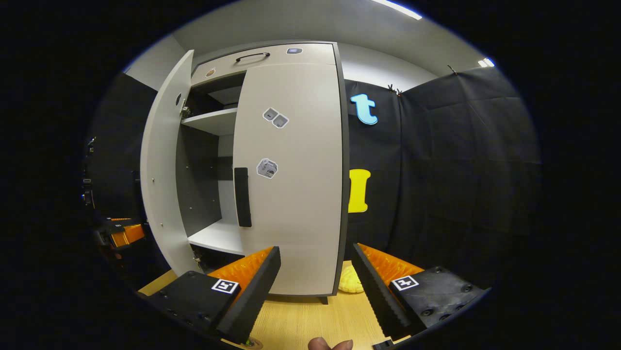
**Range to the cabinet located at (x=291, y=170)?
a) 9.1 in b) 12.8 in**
b

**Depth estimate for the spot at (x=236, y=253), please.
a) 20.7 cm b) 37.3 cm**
b

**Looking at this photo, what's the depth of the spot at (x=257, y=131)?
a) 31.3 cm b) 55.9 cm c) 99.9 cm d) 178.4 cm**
a

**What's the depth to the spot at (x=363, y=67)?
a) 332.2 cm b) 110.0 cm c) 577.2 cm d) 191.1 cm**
b

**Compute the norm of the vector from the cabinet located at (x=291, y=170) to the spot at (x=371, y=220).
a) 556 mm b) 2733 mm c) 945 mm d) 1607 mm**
c

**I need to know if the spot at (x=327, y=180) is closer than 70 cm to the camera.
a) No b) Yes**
b

